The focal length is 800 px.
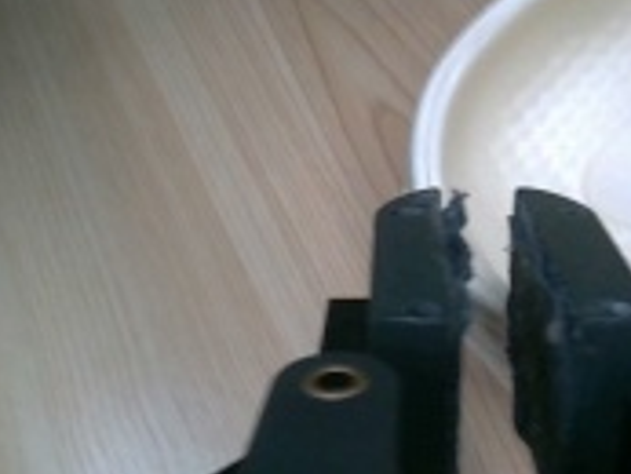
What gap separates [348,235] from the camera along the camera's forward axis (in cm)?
18.2

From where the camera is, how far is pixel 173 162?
208 millimetres

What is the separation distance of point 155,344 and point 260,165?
0.049m

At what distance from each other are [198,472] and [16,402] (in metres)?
0.051

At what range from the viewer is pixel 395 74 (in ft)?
0.647

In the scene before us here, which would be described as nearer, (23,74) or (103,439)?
(103,439)

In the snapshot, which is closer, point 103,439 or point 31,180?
point 103,439

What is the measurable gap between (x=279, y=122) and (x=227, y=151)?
15mm

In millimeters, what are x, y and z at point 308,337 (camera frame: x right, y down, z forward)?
(-1, 22, 175)

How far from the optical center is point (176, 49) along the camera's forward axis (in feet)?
0.740

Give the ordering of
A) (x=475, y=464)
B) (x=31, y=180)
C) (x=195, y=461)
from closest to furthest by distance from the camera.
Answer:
(x=475, y=464) < (x=195, y=461) < (x=31, y=180)

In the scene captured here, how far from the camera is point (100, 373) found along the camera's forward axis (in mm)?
189

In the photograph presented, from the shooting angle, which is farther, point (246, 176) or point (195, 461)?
point (246, 176)

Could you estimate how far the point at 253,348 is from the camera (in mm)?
178

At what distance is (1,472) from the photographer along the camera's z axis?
187 mm

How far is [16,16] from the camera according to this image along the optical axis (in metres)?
0.254

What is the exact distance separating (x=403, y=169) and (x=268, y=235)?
0.116ft

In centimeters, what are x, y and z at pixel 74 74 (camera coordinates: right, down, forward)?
(-6.7, -4.6, 23.4)

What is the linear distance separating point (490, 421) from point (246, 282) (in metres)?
0.065

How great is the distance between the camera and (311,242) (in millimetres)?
185

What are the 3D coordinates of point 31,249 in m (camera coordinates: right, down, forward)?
(-0.071, 0.003, 0.212)

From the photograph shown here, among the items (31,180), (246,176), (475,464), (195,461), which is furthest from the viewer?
(31,180)

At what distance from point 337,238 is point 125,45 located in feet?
0.310
